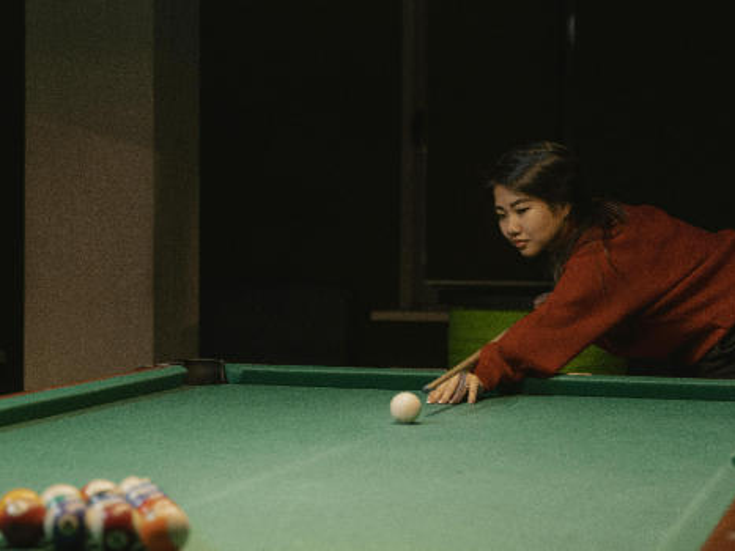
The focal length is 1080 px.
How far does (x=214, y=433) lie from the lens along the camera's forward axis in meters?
1.87

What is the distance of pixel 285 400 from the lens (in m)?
2.30

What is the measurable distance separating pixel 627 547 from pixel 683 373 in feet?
6.31

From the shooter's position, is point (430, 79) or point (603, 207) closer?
point (603, 207)

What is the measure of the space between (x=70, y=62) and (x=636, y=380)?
2741 millimetres

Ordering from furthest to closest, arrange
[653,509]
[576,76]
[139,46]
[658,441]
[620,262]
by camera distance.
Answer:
[576,76]
[139,46]
[620,262]
[658,441]
[653,509]

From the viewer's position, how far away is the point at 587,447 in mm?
1752

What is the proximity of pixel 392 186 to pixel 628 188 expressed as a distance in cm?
112

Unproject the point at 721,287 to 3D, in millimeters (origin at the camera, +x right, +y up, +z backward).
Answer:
(894, -30, -2755)

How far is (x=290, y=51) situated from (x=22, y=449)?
387cm

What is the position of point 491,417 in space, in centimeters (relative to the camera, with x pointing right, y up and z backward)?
(24, -28, -209)

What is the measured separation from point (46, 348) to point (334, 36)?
210cm

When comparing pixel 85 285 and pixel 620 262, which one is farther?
pixel 85 285

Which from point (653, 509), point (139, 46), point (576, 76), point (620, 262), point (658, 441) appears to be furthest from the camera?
point (576, 76)

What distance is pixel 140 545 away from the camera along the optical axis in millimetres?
1086

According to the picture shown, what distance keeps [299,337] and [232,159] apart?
1045 mm

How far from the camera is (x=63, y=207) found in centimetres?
423

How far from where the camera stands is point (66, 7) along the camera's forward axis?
4.19 metres

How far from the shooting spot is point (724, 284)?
2759 millimetres

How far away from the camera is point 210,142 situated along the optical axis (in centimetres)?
540

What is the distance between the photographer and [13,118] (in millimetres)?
5373

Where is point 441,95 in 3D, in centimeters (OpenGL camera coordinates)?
(36, 87, -522)

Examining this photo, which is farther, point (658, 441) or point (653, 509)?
point (658, 441)
